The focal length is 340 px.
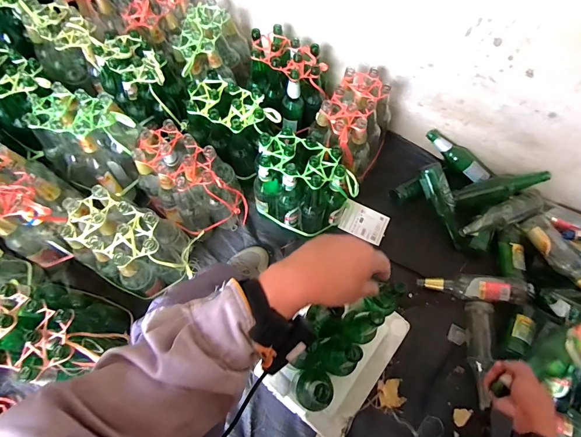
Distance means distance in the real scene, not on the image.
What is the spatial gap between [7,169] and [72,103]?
8.64 inches

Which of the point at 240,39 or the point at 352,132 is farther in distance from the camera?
the point at 240,39

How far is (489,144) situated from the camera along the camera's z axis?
0.995 metres

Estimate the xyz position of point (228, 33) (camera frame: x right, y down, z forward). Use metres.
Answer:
(-0.192, -0.578, 1.064)

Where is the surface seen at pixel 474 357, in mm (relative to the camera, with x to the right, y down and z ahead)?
(476, 358, 881)

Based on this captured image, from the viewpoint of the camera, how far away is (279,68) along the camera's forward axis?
37.65 inches

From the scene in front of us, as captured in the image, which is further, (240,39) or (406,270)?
(240,39)

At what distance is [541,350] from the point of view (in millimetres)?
574

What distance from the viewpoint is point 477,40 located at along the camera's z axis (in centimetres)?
78.1

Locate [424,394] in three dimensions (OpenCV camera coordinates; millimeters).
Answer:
(335, 440, 852)

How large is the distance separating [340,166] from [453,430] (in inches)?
27.25

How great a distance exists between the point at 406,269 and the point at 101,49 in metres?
1.062

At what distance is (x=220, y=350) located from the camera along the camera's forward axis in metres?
0.335

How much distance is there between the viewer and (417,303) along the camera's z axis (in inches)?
37.45

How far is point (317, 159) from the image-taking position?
2.705ft

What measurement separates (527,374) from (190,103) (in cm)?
90.1

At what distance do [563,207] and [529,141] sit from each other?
0.257 metres

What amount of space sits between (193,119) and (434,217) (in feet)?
2.465

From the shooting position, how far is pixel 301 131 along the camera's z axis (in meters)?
1.074

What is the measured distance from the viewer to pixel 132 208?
2.558ft

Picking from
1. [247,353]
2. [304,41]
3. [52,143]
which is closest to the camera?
[247,353]

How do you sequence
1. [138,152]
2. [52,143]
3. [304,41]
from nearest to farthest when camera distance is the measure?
[138,152] < [52,143] < [304,41]

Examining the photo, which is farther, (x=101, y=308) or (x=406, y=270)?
(x=406, y=270)
